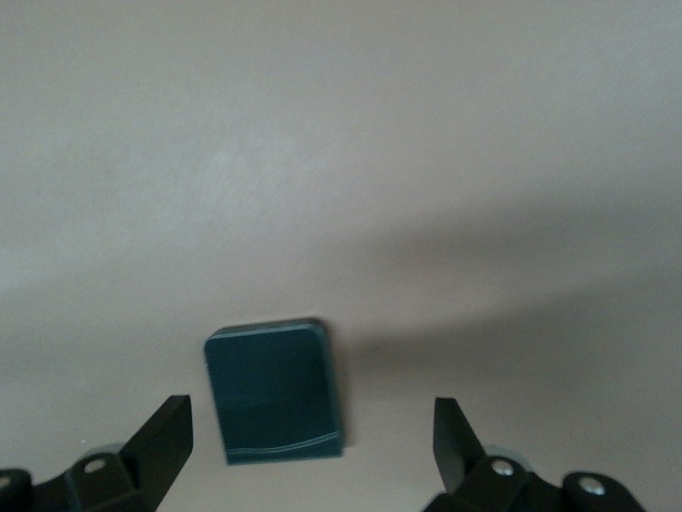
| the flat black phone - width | 72 mm. |
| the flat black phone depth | 239 mm. |
